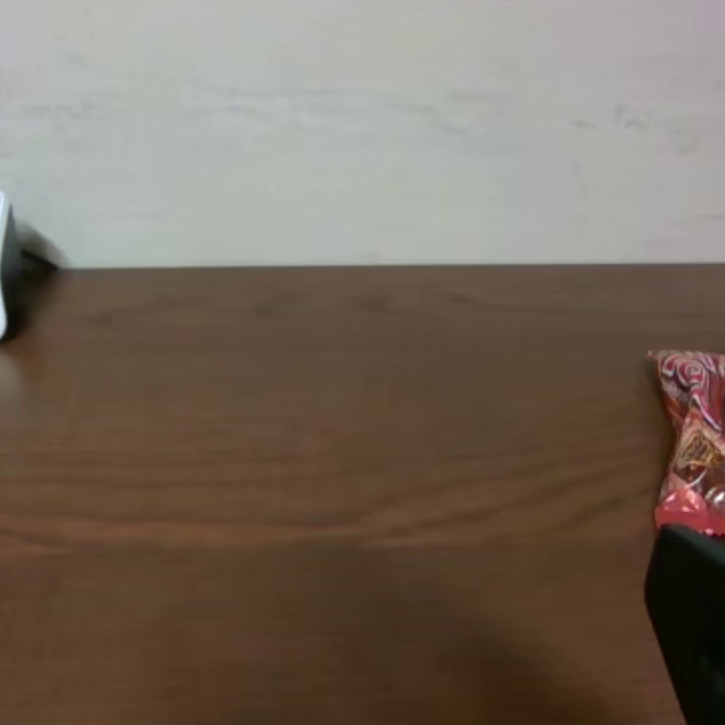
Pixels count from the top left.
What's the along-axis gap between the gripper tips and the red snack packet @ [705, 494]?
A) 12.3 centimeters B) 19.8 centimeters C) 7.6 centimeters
B
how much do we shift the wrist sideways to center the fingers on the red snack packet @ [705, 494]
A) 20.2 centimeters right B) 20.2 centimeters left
A
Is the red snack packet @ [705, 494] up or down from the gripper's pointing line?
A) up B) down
B
